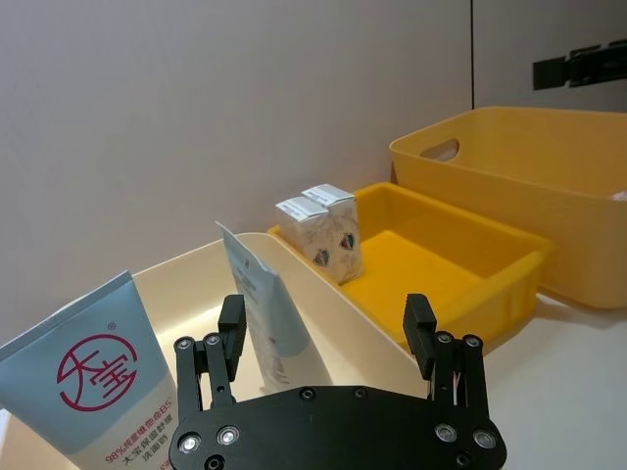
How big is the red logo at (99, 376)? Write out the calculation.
Physical span ≈ 3.8 cm
Endpoints: (81, 340), (112, 403)
Span in the image = √((112 − 81)² + (403 − 340)²) = 70 px
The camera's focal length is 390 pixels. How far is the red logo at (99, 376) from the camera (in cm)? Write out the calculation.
Distance from the camera = focal length × physical span ÷ span in the image = 390 × 3.8 ÷ 70 = 21.2 cm
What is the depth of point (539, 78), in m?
0.250
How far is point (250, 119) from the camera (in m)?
0.412
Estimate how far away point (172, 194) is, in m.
0.402
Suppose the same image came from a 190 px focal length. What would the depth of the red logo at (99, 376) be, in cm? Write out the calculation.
Distance from the camera = focal length × physical span ÷ span in the image = 190 × 3.8 ÷ 70 = 10.3 cm
